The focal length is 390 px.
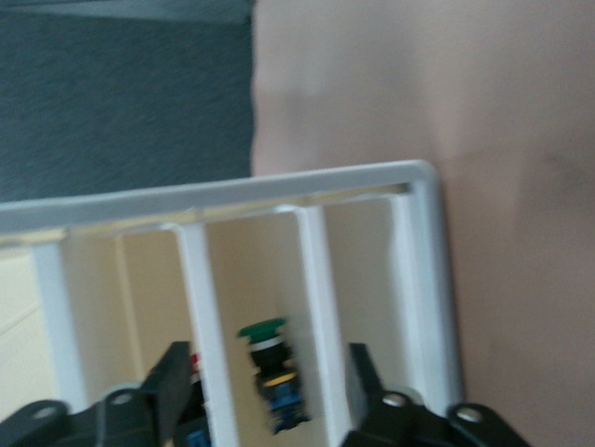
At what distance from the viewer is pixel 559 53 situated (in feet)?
0.563

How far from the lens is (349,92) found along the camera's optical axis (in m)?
0.339

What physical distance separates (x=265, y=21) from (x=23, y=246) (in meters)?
0.448

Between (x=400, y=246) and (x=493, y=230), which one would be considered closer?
(x=493, y=230)

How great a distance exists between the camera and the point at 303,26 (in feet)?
1.345

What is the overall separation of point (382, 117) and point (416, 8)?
7.6 centimetres

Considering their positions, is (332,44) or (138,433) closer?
(138,433)

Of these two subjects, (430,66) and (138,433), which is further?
(430,66)

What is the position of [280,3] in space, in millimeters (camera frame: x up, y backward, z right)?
(261, -461, -20)

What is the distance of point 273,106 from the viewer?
530 mm

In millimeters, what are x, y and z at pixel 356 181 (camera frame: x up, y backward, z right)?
(25, -230, 35)

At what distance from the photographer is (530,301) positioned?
0.200m

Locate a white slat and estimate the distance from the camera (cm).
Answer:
(314,312), 23.0 cm

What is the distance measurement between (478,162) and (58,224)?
21.7 centimetres

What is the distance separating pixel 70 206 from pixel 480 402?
0.256m

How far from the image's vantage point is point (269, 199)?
8.23 inches

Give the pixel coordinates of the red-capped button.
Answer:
[195,362]

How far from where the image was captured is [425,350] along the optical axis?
0.835 ft

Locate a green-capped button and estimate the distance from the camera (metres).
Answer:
(274, 373), 0.284 metres

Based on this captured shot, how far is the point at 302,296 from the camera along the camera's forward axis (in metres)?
0.256
